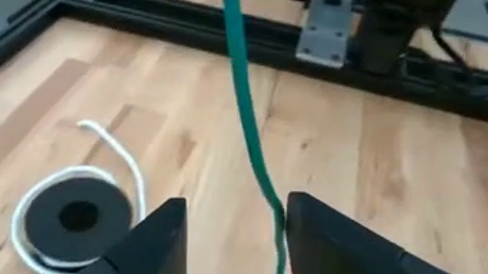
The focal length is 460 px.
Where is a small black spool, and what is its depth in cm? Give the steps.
Location: (79, 213)
Opposite edges: (24, 219), (130, 219)
Apparent span = 130 − 24 = 106 px
True span ≈ 6.7 cm
Distance = focal length × true span / apparent span = 460 × 6.7 / 106 = 29.1 cm
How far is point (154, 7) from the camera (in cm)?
55.9
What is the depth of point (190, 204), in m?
0.356
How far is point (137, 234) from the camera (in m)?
0.082
